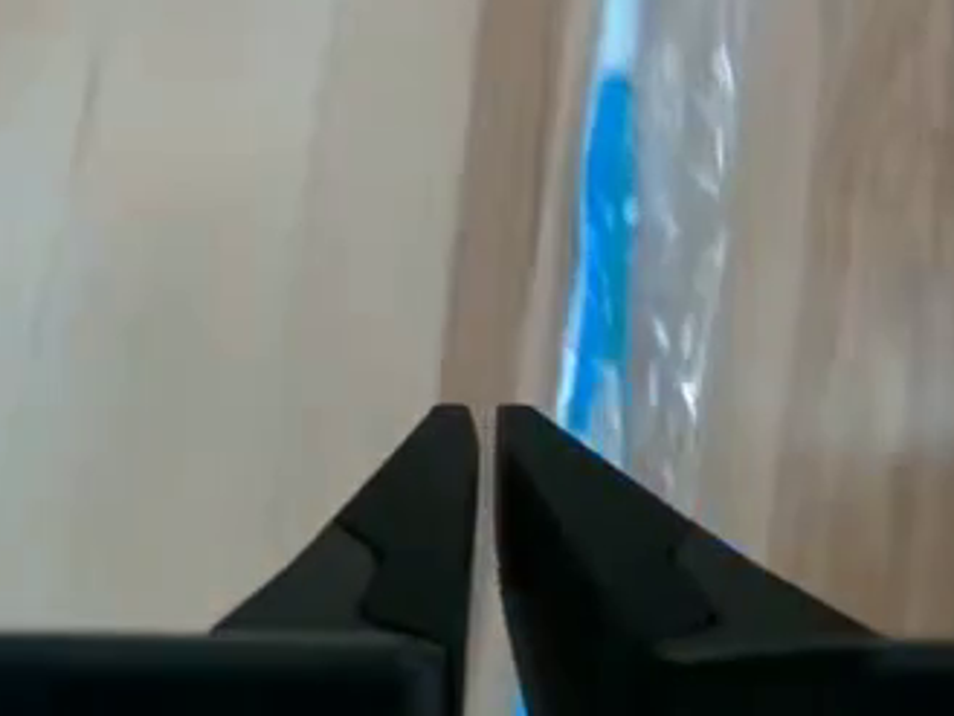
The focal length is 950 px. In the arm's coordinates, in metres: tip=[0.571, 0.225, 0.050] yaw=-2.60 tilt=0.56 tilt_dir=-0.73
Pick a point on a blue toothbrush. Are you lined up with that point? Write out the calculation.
Blue toothbrush: at (610, 192)
Where the gripper would land: (509, 444)
Error right in the image ≈ 0.018 m
Error up in the image ≈ 0.042 m
Image right, in the arm's axes = (cos(yaw), sin(yaw)) = (cos(-2.60), sin(-2.60)) = (-0.857, -0.516)
Image up, in the arm's axes = (-sin(yaw), cos(yaw)) = (0.516, -0.857)
Move = error right · image right + error up · image up = 0.018 · (-0.857, -0.516) + 0.042 · (0.516, -0.857) = (0.006, -0.045) m
Target = tip + move = (0.571, 0.225) + (0.006, -0.045) = (0.577, 0.180) m
Distance to move = √(0.006² + (-0.045)²) = 0.045 m
Lined up (within 0.02 m)? 0.045 ≥ 0.02, so no
